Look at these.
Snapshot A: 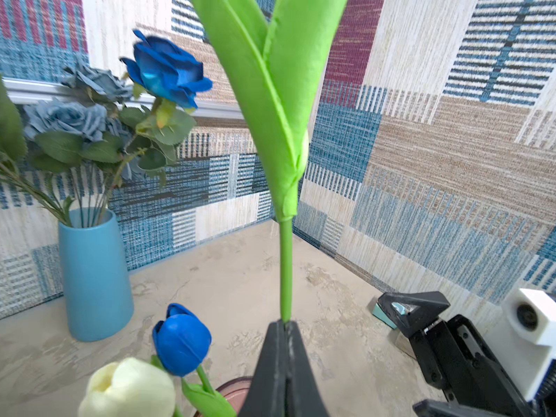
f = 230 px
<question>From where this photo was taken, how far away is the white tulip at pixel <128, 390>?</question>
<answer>The white tulip at pixel <128, 390> sits about 114 millimeters away.</answer>
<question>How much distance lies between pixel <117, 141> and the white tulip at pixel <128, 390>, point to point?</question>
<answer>Around 336 millimeters, point to point.</answer>
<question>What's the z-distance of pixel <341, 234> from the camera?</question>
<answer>Depth: 807 millimeters.</answer>
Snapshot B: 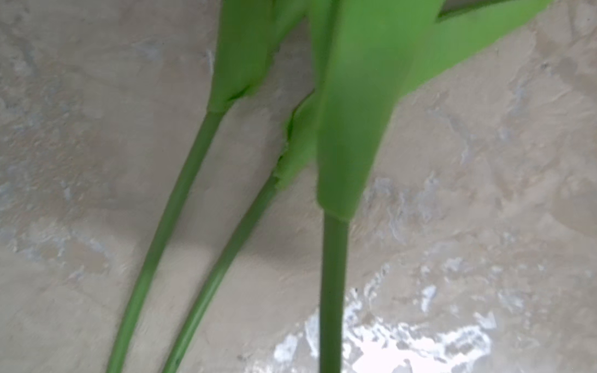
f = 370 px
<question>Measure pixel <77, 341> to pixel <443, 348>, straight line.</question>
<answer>About 137 millimeters.</answer>
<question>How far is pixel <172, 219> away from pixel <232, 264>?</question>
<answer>Best guess: 26 millimeters.</answer>
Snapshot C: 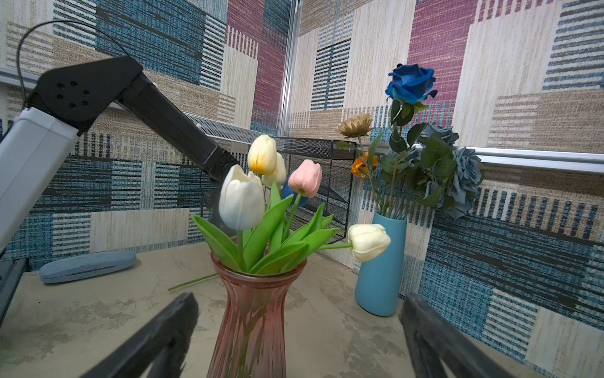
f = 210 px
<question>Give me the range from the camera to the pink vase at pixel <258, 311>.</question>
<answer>I'd estimate 200 millimeters.</answer>
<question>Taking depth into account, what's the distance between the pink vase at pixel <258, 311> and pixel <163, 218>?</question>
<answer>It's about 663 millimeters.</answer>
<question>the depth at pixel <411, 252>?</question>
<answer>Somewhere near 603 millimeters.</answer>
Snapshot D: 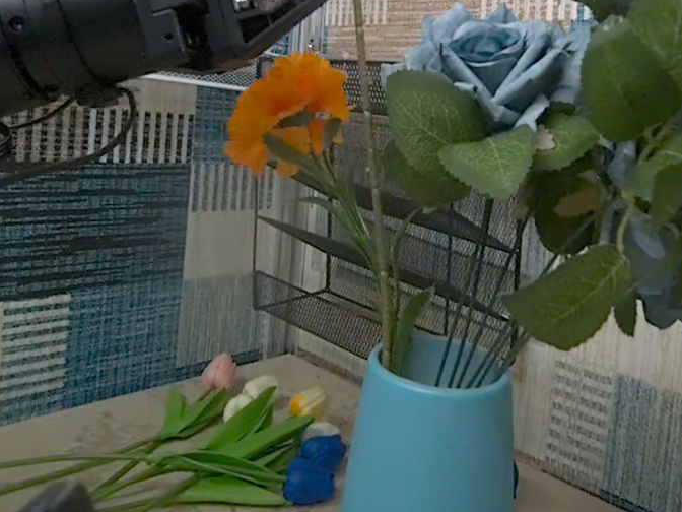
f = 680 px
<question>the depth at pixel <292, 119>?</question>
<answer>Looks like 385 millimeters.</answer>
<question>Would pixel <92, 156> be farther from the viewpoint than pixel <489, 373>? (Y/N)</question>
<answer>Y</answer>
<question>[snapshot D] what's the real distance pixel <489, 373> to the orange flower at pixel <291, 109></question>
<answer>Roughly 167 millimeters in a straight line.</answer>
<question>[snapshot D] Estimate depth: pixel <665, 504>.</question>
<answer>It's roughly 664 millimeters from the lens.</answer>
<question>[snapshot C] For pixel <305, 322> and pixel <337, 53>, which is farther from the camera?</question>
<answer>I think pixel <337, 53>.</answer>
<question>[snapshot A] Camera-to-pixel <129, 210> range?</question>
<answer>Roughly 564 millimeters from the viewpoint.</answer>
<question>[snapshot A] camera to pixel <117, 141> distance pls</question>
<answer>Somewhere near 348 millimeters.</answer>
